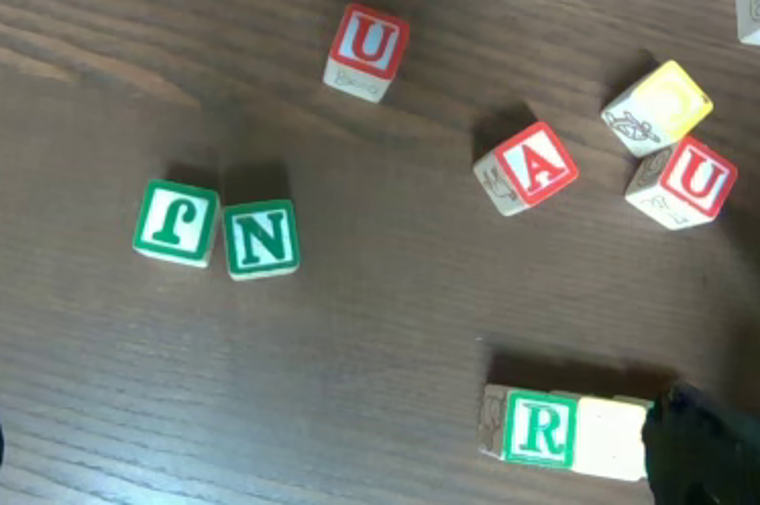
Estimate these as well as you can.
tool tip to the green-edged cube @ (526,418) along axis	13.0 centimetres
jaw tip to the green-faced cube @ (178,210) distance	18.8 centimetres
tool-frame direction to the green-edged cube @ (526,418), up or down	down
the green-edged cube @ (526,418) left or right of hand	right
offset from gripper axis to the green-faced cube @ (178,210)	left by 5.6 centimetres, down by 5.6 centimetres
